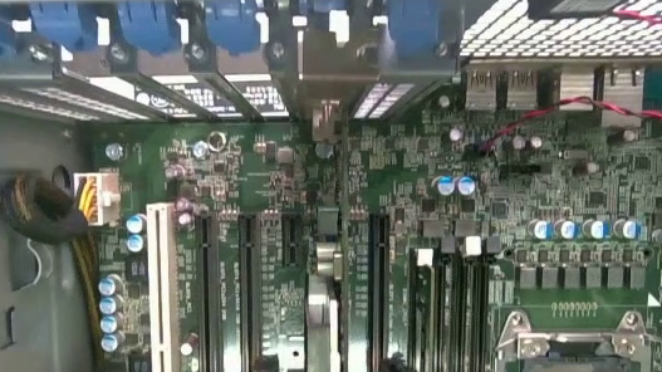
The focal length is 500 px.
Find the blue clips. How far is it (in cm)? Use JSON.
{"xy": [235, 29], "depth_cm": 11.3}
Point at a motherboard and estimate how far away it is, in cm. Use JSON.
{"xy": [510, 225], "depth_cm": 23.5}
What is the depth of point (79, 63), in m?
0.128
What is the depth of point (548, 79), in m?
0.210
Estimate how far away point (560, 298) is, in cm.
23.7
